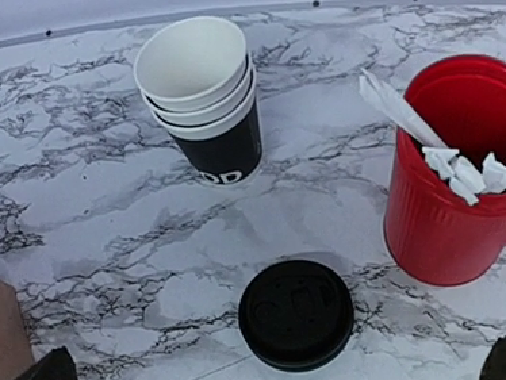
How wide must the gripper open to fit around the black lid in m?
0.086 m
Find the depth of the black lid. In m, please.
0.335 m
